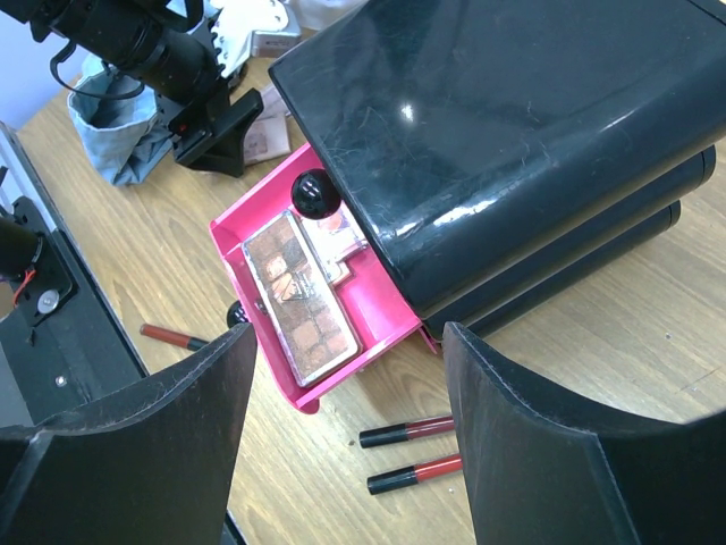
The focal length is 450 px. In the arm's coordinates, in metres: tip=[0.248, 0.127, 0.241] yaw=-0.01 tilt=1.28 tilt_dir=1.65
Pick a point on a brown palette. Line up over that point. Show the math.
Brown palette: at (301, 299)
Where the gripper would land: (440, 406)
Gap right in the picture ≈ -0.083 m
Gap up in the picture ≈ 0.069 m
Picture right, in the arm's axes = (cos(yaw), sin(yaw)) = (cos(-0.01), sin(-0.01)) = (1.000, -0.010)
Picture up, in the arm's axes = (-sin(yaw), cos(yaw)) = (0.010, 1.000)
Move = gap right × picture right + gap up × picture up = -0.083 × (1.000, -0.010) + 0.069 × (0.010, 1.000) = (-0.082, 0.070) m
Target = tip + move = (0.248, 0.127) + (-0.082, 0.070) = (0.166, 0.197) m
Distance to move = √((-0.082)² + 0.070²) = 0.108 m
Already lined up (within 0.02 m)? 0.108 ≥ 0.02, so no
